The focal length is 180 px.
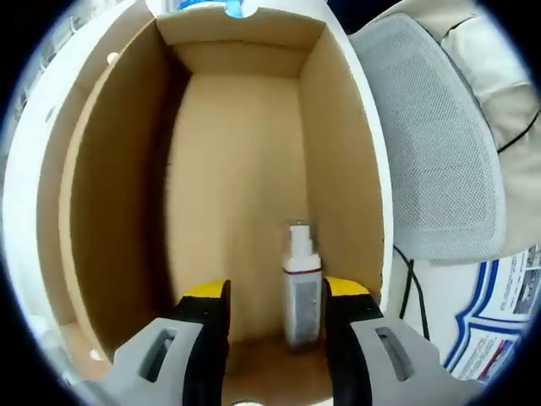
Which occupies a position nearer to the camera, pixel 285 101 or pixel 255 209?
pixel 255 209

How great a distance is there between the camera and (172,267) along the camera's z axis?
0.405ft

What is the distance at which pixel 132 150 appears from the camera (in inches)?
3.73

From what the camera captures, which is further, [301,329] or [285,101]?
[285,101]

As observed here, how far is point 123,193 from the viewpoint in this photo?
8.8 centimetres

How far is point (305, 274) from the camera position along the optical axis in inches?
4.79

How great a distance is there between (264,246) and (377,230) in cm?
9.2

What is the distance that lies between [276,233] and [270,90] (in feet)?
0.48

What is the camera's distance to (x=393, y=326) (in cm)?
5.0

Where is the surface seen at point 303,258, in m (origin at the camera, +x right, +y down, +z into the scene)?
(0.019, 0.041, 0.125)

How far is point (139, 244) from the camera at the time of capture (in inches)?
4.07

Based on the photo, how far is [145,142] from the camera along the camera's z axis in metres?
0.11

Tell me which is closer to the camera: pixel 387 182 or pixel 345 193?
pixel 387 182

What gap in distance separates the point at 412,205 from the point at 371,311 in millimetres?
202

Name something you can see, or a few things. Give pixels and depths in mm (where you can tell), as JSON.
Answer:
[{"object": "open brown shoe box", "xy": [245, 168], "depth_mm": 149}, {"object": "small clear spray bottle", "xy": [302, 292]}, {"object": "grey mesh chair", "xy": [439, 144]}]

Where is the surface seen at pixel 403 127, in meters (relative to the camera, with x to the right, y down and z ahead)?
(0.209, -0.122, 0.221)

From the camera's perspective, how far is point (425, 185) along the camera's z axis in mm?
184

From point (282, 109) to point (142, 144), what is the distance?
137 millimetres
